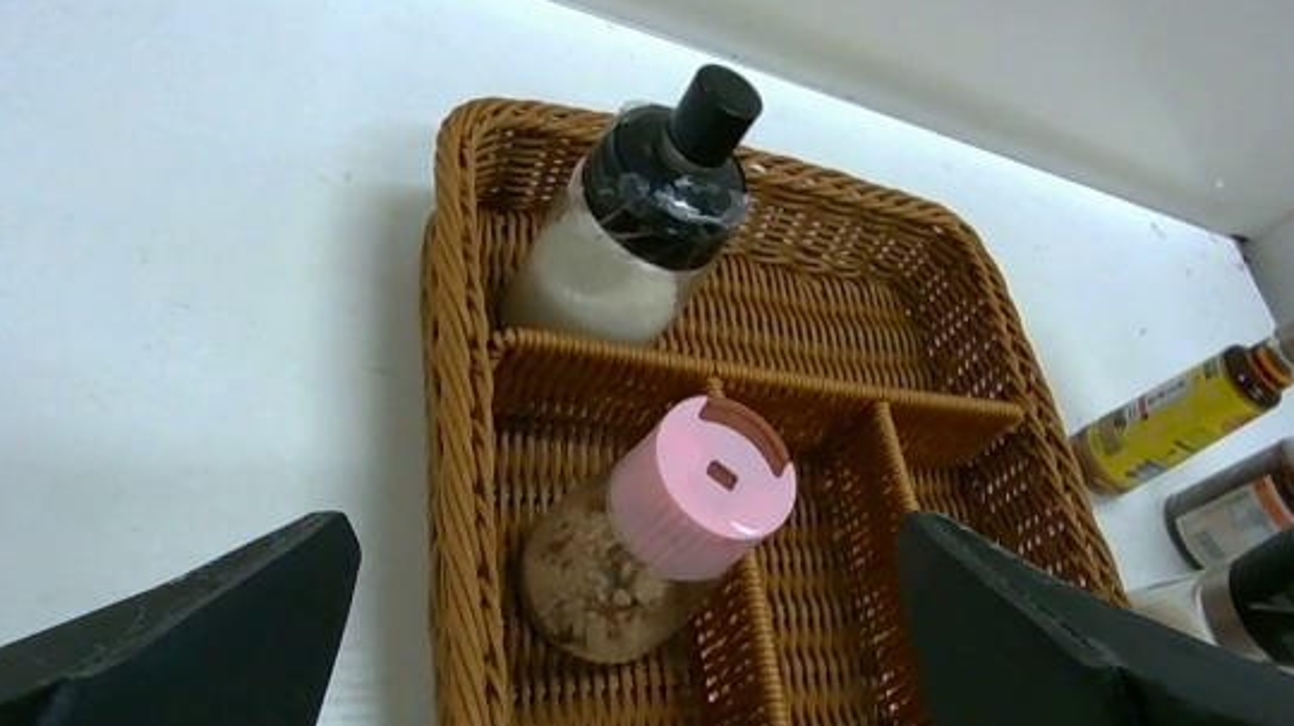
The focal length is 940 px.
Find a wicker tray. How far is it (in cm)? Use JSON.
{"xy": [851, 315], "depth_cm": 49.4}
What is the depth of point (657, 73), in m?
0.55
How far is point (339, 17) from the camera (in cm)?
45.7
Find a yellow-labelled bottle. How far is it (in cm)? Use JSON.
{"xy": [1220, 394], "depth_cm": 46.3}
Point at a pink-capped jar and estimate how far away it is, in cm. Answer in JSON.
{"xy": [629, 554], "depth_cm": 28.4}
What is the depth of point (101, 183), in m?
0.36
